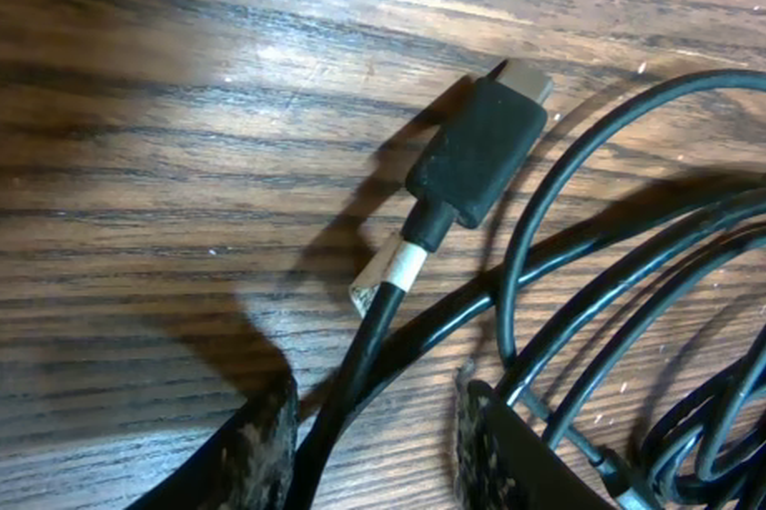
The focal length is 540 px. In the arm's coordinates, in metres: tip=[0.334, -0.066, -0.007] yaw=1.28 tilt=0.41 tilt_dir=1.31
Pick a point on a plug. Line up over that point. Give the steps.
Plug: at (482, 155)
Spot straight below the gripper: (366, 385)
Offset right in the picture ≈ 0.017 m
Offset up in the picture ≈ 0.045 m
Picture right, in the arm's axes = (cos(yaw), sin(yaw)) = (cos(1.28), sin(1.28)) = (0.287, 0.958)
Picture up, in the arm's axes = (-sin(yaw), cos(yaw)) = (-0.958, 0.287)
Move = offset right × picture right + offset up × picture up = 0.017 × (0.287, 0.958) + 0.045 × (-0.958, 0.287) = (-0.038, 0.029) m
New position = tip + move = (0.334, -0.066) + (-0.038, 0.029) = (0.296, -0.037) m
Distance to move = √((-0.038)² + 0.029²) = 0.048 m
Lined up to begin with (within 0.02 m)? 0.048 ≥ 0.02, so no
